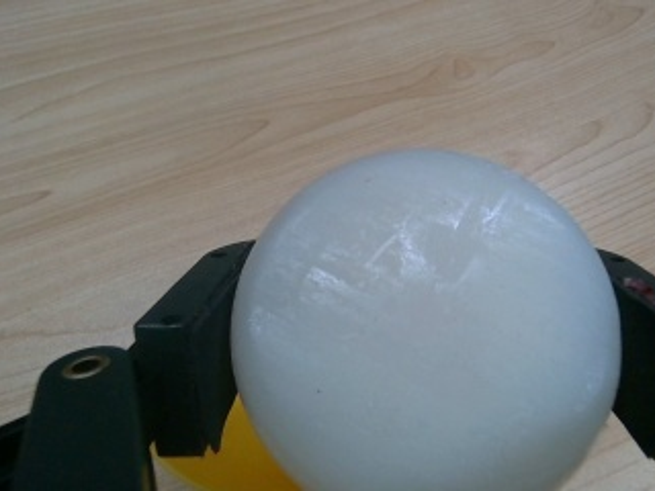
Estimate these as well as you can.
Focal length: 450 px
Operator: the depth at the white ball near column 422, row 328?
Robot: ~6.7 centimeters
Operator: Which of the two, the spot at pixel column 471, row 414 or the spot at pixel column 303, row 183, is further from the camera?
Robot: The spot at pixel column 303, row 183
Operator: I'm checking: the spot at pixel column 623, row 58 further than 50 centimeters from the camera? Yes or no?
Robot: No
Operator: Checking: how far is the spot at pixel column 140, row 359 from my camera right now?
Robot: ~6.8 centimeters
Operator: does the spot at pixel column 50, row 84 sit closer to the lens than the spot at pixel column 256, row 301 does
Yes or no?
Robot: No
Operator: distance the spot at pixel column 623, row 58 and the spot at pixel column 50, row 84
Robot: ~29.8 centimeters
